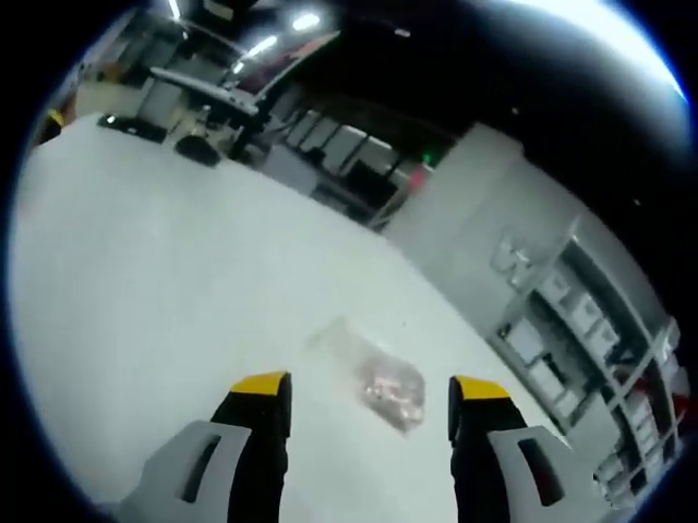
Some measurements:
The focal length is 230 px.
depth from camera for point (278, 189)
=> Judging by eye, point (278, 189) is 51.4 centimeters from the camera.
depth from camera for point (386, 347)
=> Judging by eye, point (386, 347) is 27.5 centimeters from the camera.
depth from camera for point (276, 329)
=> Judging by eye, point (276, 329) is 17.5 centimeters from the camera.
